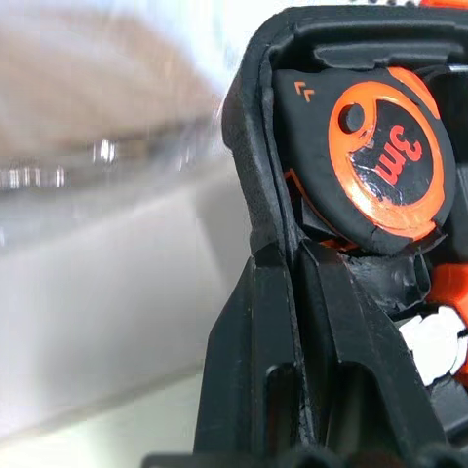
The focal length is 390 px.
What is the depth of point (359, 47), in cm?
11.1
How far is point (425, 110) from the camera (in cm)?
11.6
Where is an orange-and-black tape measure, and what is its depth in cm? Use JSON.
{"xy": [366, 145], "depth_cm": 10.2}
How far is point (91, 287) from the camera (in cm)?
17.0
